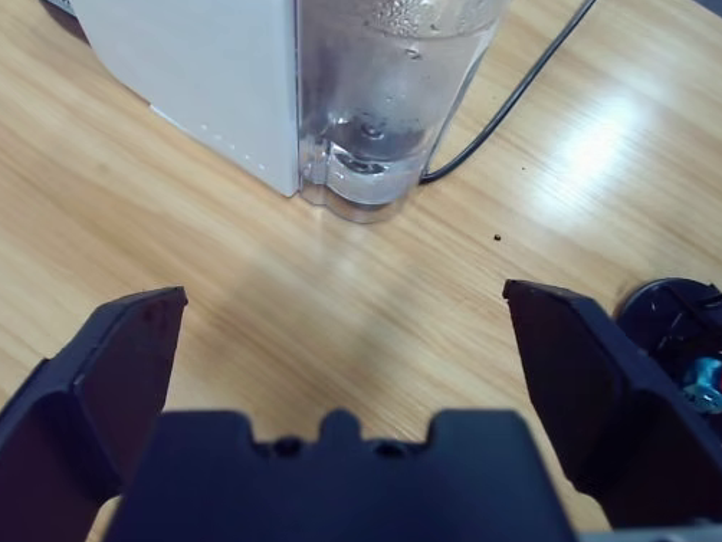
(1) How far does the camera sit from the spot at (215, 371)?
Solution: The distance from the camera to the spot at (215, 371) is 246 millimetres.
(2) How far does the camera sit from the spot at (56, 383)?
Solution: The distance from the camera to the spot at (56, 383) is 66 millimetres.
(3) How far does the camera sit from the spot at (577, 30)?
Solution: The distance from the camera to the spot at (577, 30) is 399 millimetres.
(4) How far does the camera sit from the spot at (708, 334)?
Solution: The distance from the camera to the spot at (708, 334) is 265 millimetres.
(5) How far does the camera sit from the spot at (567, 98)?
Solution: The distance from the camera to the spot at (567, 98) is 367 millimetres.
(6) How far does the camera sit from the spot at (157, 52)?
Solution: The distance from the camera to the spot at (157, 52) is 248 millimetres.
